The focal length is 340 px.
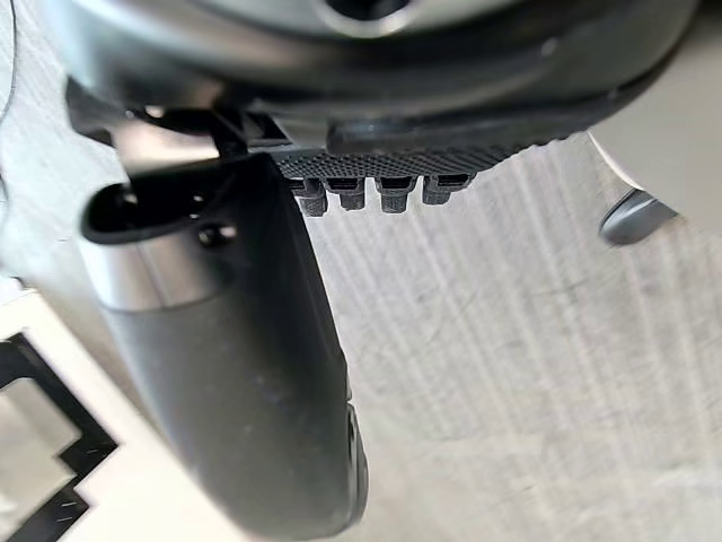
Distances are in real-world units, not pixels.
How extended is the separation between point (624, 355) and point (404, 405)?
1.604 feet

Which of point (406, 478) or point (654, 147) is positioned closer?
point (654, 147)

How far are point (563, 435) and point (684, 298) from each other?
1.249ft

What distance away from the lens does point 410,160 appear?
0.079 m

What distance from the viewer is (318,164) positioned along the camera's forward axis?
0.078 m

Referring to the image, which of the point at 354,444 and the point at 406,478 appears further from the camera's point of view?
the point at 406,478

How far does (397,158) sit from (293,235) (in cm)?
3.3

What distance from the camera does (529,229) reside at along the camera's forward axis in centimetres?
58.8

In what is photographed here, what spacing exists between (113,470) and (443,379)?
128.9 centimetres

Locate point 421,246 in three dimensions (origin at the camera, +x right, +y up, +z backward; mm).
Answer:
(104, 57, -666)

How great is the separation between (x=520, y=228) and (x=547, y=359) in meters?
0.283

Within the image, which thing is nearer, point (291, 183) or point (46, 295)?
point (291, 183)

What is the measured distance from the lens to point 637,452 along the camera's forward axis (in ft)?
2.330

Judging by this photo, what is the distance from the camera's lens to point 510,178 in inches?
22.17

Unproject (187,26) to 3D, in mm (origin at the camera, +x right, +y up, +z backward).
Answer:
(-21, 29, -39)

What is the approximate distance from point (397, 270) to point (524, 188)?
27.8 cm

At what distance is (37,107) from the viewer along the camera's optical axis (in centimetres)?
83.7

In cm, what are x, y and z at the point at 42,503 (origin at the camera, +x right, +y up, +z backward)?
(-85.2, -59.3, -85.7)

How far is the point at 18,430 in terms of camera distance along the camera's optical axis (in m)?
0.870

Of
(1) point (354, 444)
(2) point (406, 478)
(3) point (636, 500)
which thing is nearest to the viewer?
(1) point (354, 444)

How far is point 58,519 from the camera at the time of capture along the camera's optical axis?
0.885 m

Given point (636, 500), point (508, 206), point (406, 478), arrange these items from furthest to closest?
point (406, 478)
point (636, 500)
point (508, 206)

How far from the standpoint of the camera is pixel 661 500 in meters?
0.743
